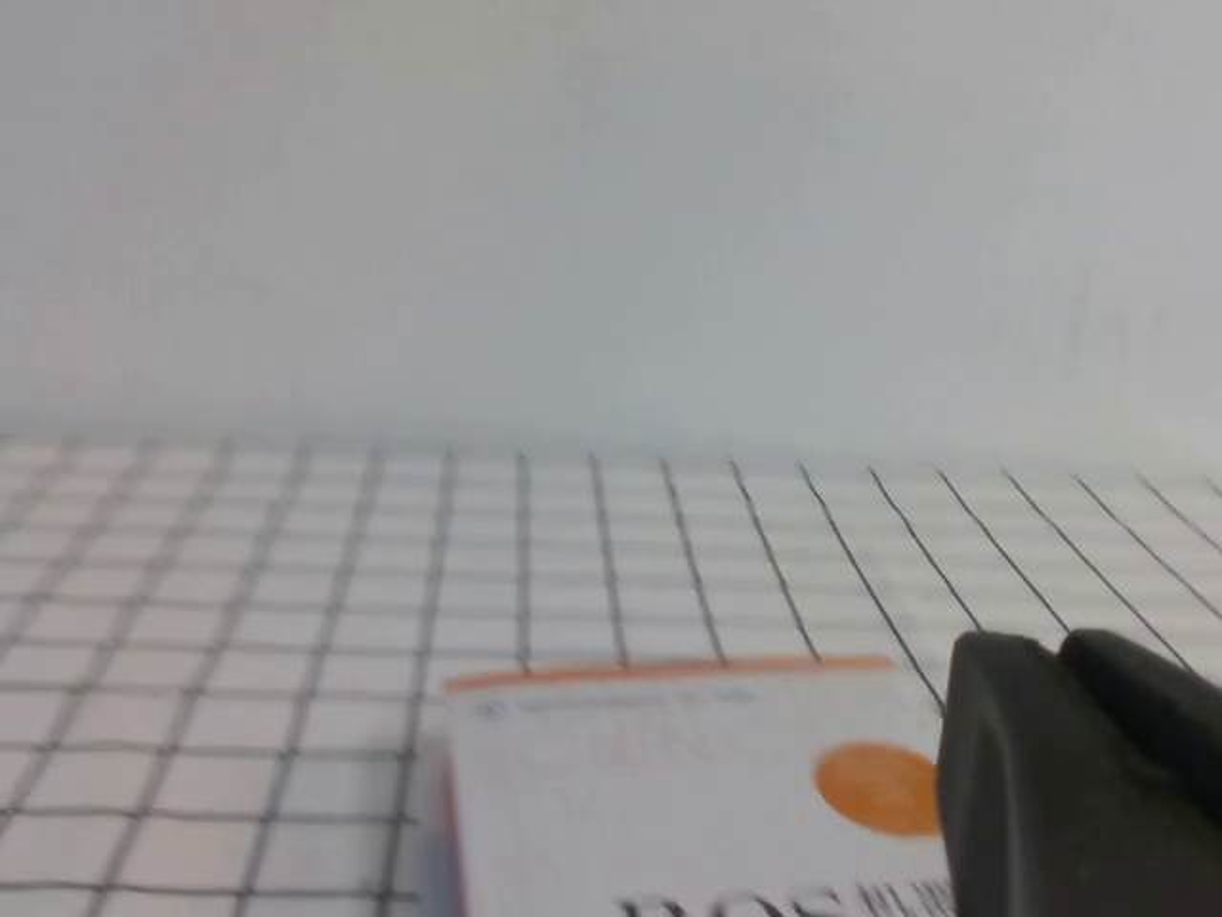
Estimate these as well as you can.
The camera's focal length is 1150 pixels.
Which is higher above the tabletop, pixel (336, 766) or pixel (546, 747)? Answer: pixel (546, 747)
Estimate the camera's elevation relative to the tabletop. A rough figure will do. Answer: ~30 cm
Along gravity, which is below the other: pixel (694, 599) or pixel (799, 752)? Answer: pixel (694, 599)
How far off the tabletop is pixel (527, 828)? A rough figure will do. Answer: ~4 cm
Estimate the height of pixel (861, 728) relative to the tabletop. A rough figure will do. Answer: ~5 cm
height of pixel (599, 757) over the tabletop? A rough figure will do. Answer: ~5 cm
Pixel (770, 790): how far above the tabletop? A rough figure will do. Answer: ~5 cm
